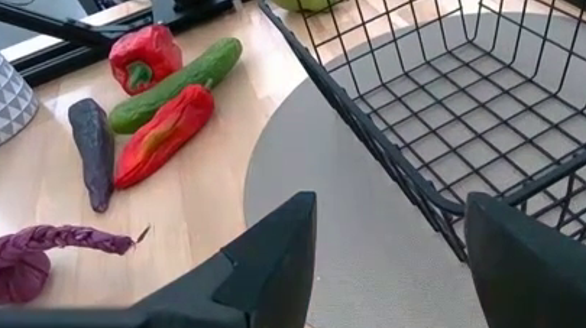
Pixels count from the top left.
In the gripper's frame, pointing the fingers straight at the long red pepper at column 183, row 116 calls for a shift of 17.7 centimetres left and 8.1 centimetres down.
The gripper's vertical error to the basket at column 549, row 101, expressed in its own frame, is 4.9 centimetres down.
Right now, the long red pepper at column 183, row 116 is 38.1 centimetres from the gripper tips.
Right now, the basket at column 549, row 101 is 30.9 centimetres from the gripper tips.
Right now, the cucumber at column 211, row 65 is 43.6 centimetres from the gripper tips.
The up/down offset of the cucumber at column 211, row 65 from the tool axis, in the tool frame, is 4.7 centimetres down.
